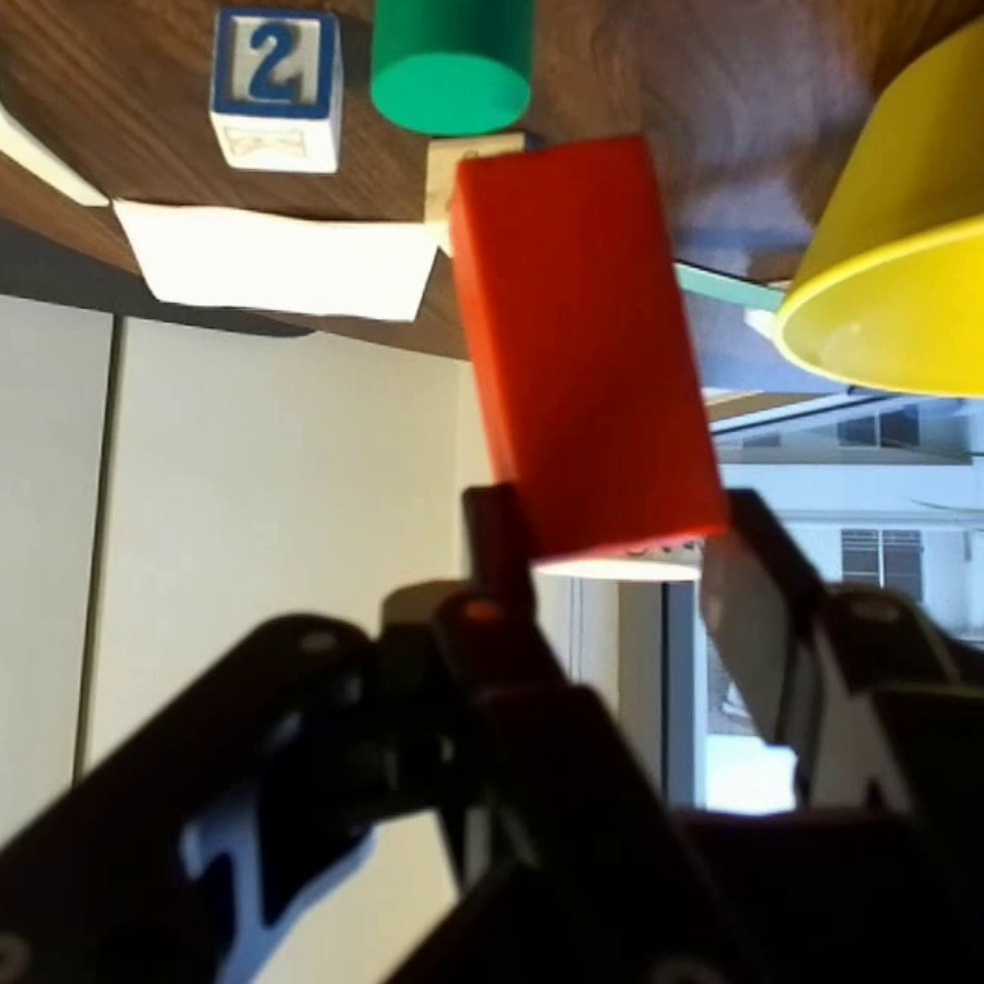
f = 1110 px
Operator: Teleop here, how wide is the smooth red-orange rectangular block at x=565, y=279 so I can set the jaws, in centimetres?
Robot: Close to 3.1 centimetres.
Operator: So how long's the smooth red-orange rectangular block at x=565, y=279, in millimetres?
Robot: Best guess, 59 millimetres.
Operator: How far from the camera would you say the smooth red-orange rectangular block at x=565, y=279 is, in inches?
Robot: Looks like 6.4 inches.
